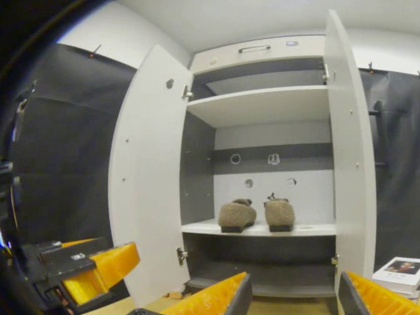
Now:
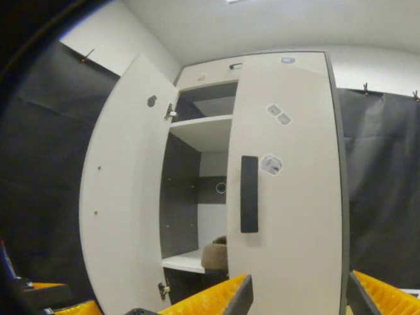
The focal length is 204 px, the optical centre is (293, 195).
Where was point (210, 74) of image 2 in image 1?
[220, 58]
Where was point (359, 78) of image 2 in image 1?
[364, 58]
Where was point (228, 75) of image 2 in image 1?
[238, 58]
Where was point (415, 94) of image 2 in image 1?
[419, 73]
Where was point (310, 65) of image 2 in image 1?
[313, 48]
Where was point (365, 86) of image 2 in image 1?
[370, 65]
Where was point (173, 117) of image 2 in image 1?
[189, 97]
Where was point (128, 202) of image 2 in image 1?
[152, 171]
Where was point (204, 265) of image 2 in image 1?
[221, 224]
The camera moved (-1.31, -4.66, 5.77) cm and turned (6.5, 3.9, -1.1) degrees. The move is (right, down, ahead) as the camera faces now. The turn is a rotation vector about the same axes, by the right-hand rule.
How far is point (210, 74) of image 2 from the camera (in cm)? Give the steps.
In image 1: (220, 58)
Lens distortion: too large to triangulate
Estimated depth ≈ 51.5 cm
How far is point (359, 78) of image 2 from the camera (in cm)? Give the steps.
In image 1: (364, 58)
Lens distortion: too large to triangulate
Estimated depth ≈ 110.2 cm
